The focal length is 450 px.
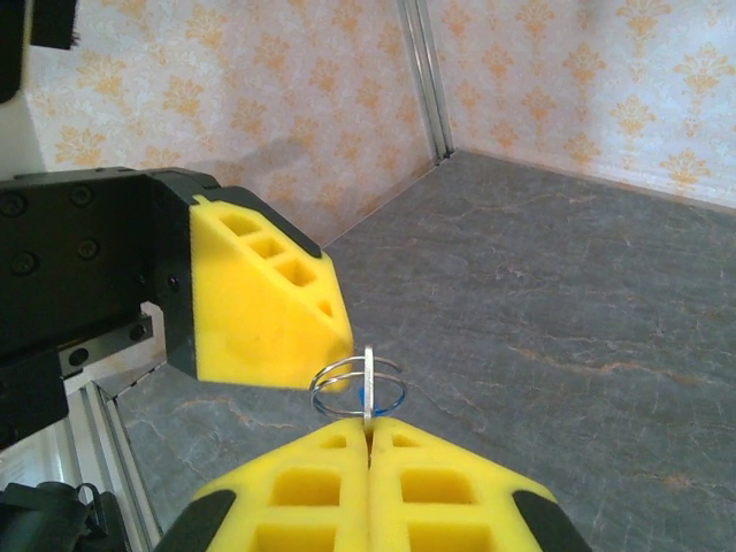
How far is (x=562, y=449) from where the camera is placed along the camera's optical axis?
1.295 feet

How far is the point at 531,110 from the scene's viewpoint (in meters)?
0.70

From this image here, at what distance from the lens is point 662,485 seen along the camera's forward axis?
13.86 inches

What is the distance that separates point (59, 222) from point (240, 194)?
0.05 meters

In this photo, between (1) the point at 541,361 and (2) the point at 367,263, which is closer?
(1) the point at 541,361

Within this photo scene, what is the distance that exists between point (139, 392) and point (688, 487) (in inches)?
24.44

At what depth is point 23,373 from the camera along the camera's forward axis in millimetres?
118

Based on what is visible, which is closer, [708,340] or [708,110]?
[708,340]

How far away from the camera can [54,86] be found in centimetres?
50.7

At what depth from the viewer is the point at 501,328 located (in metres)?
0.51

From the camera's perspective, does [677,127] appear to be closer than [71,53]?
No

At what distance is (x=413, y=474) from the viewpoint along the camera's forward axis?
72mm

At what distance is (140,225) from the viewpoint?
138mm

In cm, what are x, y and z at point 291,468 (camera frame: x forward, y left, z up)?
(7.2, 1.3, -3.1)

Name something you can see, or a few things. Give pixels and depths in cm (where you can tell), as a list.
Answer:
- small pale silvery metal key (368, 385)
- grey stone-patterned table (552, 298): 52.3 cm

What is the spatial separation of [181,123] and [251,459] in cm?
43.9

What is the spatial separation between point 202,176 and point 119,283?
0.04 meters

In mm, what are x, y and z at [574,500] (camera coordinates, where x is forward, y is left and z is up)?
(362, -164, -186)
